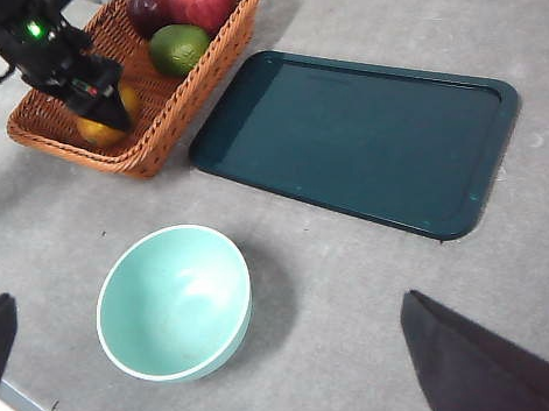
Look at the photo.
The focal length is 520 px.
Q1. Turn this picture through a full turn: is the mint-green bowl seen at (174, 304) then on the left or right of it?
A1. left

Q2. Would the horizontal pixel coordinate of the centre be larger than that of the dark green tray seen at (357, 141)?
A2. no

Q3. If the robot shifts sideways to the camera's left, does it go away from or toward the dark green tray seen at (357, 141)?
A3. away from

